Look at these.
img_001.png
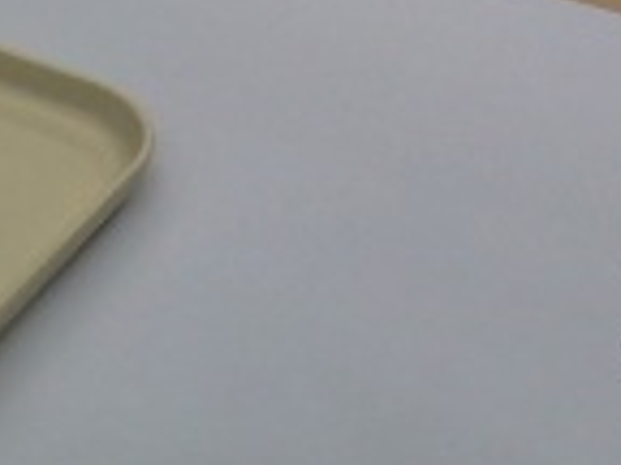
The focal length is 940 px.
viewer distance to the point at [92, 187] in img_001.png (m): 0.255
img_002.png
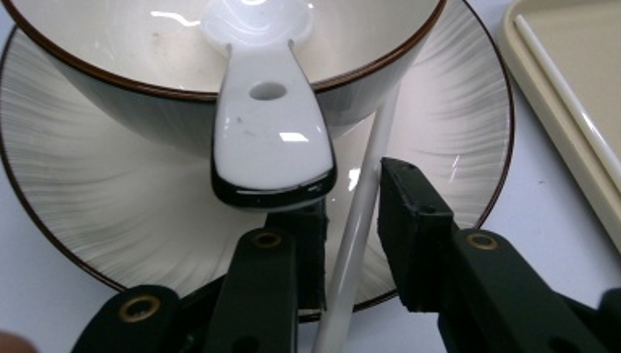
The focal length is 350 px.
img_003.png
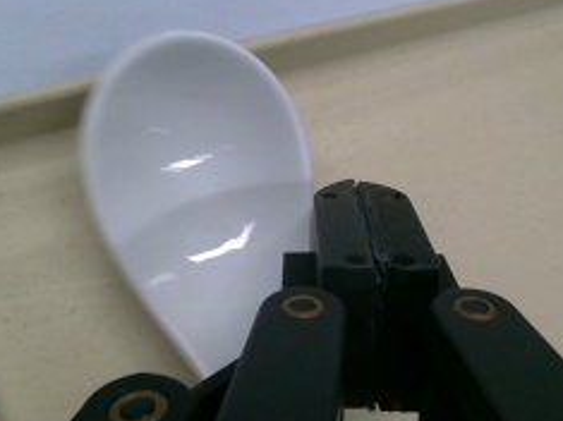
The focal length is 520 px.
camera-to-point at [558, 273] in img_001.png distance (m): 0.270
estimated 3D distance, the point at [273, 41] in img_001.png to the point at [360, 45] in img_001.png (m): 0.035
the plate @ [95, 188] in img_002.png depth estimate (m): 0.120
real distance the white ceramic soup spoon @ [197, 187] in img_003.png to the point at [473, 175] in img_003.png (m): 0.071
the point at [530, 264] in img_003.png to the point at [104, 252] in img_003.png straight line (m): 0.102
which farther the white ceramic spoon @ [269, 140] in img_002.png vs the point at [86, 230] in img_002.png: point at [86, 230] in img_002.png
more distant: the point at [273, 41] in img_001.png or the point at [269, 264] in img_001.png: point at [273, 41] in img_001.png
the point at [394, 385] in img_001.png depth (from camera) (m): 0.223
